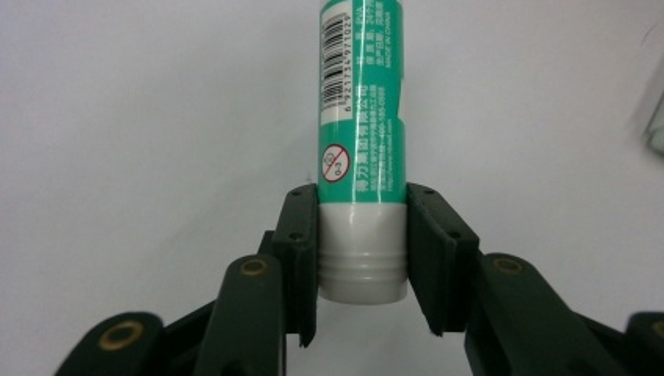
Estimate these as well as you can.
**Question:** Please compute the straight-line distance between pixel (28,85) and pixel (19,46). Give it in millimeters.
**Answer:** 21 mm

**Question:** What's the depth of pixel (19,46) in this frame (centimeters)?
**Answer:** 16 cm

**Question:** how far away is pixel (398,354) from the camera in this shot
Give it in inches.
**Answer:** 5 in

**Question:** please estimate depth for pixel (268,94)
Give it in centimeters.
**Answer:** 15 cm

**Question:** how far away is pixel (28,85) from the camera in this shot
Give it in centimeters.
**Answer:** 15 cm

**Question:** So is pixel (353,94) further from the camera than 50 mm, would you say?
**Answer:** yep

